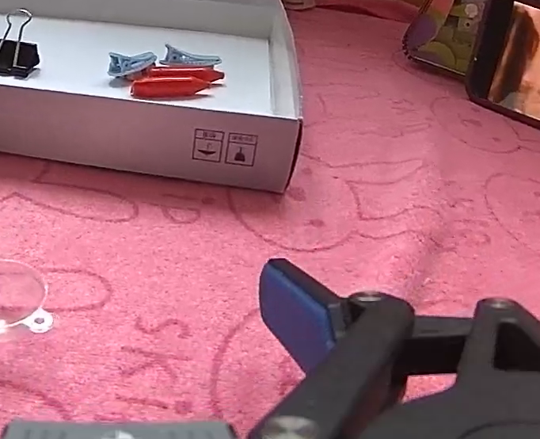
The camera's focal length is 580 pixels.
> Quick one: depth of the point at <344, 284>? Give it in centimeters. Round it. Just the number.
22
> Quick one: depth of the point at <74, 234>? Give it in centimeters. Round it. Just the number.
21
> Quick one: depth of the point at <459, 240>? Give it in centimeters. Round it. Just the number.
25
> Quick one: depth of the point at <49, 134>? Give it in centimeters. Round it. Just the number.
24
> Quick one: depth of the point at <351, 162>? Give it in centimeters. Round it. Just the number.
30
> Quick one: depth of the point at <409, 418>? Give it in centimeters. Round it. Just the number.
7
